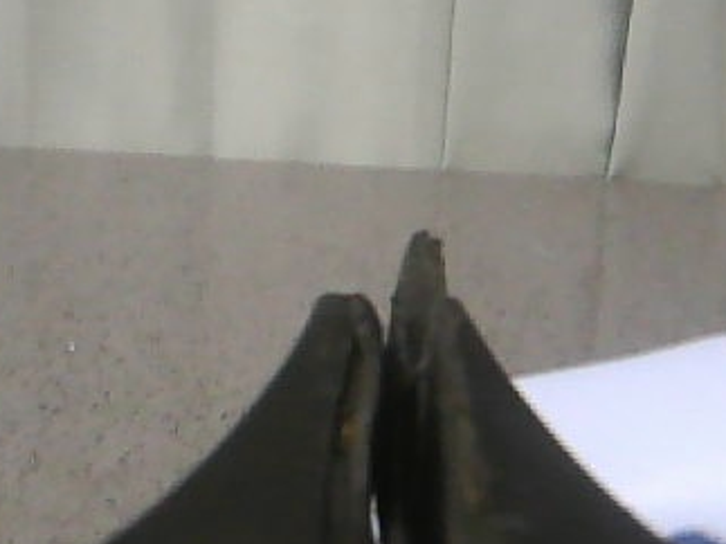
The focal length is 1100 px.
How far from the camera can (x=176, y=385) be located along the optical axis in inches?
17.24

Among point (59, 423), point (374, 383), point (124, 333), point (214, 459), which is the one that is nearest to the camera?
point (214, 459)

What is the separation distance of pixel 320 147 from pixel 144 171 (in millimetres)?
122

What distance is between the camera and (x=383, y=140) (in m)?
0.768

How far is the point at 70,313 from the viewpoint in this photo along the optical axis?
19.65 inches

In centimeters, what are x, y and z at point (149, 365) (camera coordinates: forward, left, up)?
(45.4, 8.5, -3.6)

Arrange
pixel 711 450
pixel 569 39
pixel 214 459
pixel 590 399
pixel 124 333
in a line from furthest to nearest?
pixel 569 39 → pixel 124 333 → pixel 590 399 → pixel 711 450 → pixel 214 459

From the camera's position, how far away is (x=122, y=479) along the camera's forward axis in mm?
372

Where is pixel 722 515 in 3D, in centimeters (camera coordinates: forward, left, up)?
(29.2, -9.2, -6.2)

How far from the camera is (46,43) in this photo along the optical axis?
0.742 metres

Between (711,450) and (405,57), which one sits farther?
(405,57)

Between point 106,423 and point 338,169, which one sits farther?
point 338,169

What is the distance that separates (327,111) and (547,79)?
155mm

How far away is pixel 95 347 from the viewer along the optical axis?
1.533 ft

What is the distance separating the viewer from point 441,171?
0.773 m

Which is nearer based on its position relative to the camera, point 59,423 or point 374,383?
point 374,383

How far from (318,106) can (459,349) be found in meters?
0.663

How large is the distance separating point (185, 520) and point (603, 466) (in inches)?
9.76

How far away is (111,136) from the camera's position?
76.7 centimetres

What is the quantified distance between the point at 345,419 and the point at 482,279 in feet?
1.561

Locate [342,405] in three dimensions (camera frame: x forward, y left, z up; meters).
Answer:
(0.100, 0.002, -0.012)

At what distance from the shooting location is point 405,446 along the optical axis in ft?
0.374

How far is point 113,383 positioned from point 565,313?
0.215 metres
